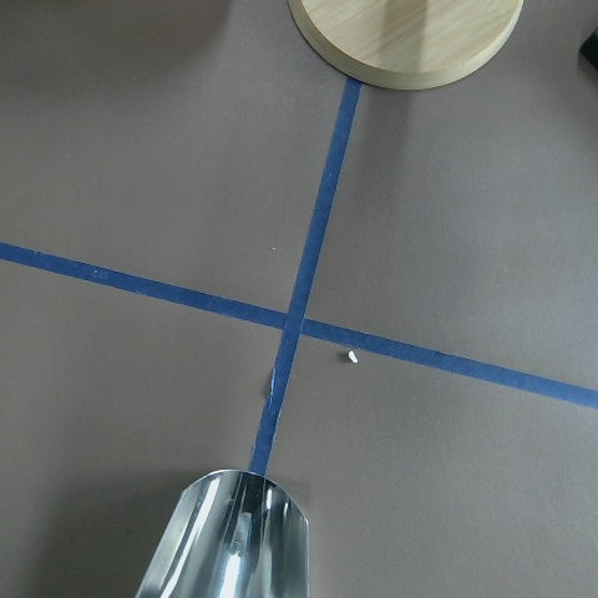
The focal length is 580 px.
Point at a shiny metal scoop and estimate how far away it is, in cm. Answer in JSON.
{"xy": [234, 541], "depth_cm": 31.6}
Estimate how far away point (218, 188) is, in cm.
35.4
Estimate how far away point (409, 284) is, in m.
0.346
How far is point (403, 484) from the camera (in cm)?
33.1
